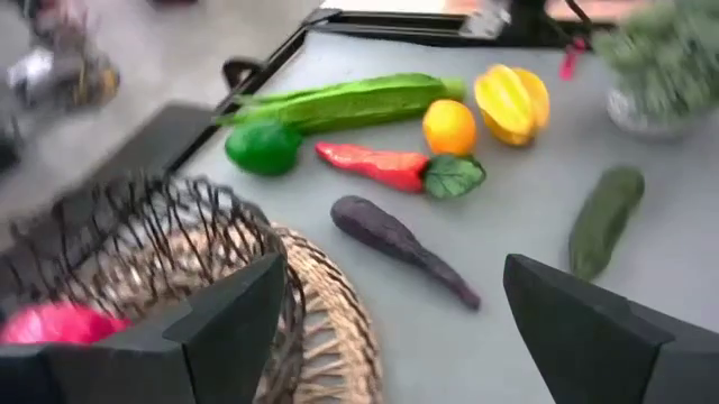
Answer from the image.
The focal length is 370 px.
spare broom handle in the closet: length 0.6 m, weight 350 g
Depth check: which is nearer the camera, the basket at (146, 253) or point (117, 57)? The basket at (146, 253)
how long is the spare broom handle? 0.6 m
depth check: the dark eggplant at (400, 244) beyond point (127, 46)? Answer yes or no. No
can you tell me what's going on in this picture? a gripper is over a grey table with various fruits and vegetables spread out on it, next to a dark wire basket and a round woven piece.
What distance is there between the basket at (146, 253) and point (109, 104) (centimetres)? No need to be exact. 252 centimeters
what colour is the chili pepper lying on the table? the chili pepper is red.
